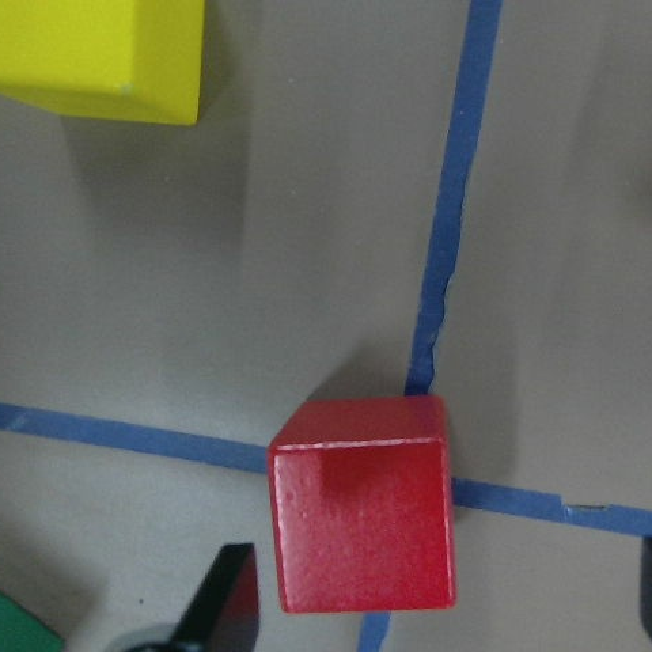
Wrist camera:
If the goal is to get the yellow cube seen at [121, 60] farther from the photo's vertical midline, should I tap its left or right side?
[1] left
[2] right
[2] right
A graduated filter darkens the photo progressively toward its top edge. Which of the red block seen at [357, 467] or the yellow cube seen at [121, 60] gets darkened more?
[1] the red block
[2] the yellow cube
[2] the yellow cube
